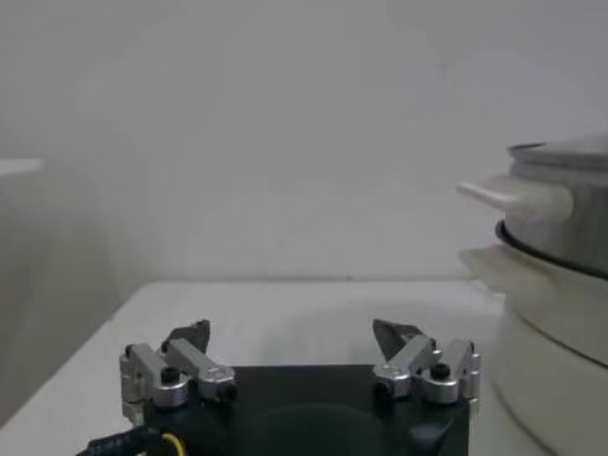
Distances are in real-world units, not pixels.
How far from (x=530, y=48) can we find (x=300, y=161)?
14.27 inches

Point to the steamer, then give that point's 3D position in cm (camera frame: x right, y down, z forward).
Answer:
[602, 229], at (18.0, 0.1, 26.2)

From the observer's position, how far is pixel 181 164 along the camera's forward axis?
0.64 metres

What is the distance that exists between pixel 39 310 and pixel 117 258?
0.19 meters

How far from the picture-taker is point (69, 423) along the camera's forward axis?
1.092ft

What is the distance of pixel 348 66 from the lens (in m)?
0.61

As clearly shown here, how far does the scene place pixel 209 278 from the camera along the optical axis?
2.270ft

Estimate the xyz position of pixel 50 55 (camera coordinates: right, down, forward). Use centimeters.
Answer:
(-39.2, -26.7, 59.8)

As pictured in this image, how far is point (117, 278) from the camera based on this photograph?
69.0 cm

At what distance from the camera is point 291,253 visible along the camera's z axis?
683mm

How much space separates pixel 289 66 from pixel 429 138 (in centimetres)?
23.8

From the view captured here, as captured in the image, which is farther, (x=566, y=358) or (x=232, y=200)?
(x=232, y=200)

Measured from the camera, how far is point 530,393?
322 millimetres

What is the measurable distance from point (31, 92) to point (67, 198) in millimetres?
175

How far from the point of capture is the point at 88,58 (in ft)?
1.97

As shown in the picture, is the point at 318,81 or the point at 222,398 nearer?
the point at 222,398

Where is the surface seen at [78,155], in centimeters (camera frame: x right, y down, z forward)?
(-36.8, -11.8, 63.6)

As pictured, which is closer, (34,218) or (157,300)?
(157,300)
